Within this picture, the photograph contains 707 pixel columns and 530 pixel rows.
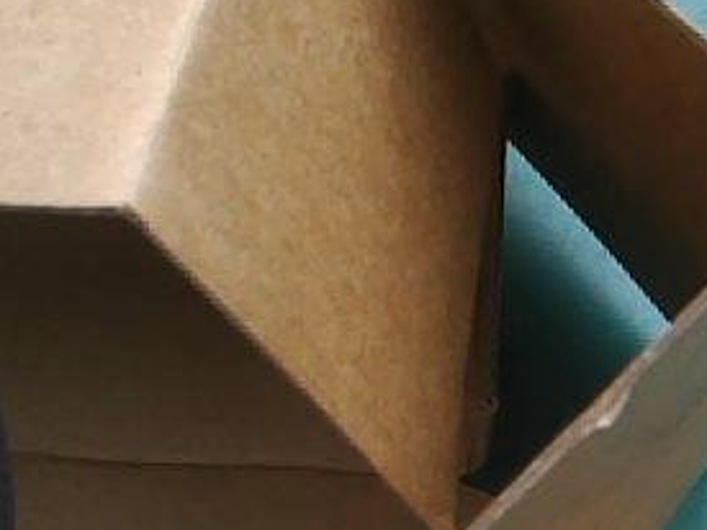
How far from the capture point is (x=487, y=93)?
327mm

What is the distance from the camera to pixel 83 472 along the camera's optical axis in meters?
0.357

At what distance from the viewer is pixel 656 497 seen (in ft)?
0.904

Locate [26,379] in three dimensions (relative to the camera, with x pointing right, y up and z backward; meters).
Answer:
(-0.088, -0.030, -0.363)

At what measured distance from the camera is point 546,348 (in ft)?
1.141

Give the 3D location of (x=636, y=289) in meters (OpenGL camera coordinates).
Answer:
(0.079, -0.007, -0.350)

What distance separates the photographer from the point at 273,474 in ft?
1.138

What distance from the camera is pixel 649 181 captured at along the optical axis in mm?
285

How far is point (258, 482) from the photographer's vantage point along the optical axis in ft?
1.137

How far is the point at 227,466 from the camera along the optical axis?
0.350 metres

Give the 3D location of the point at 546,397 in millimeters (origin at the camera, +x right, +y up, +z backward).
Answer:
(52, -35, -342)

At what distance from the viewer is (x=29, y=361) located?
1.191 feet
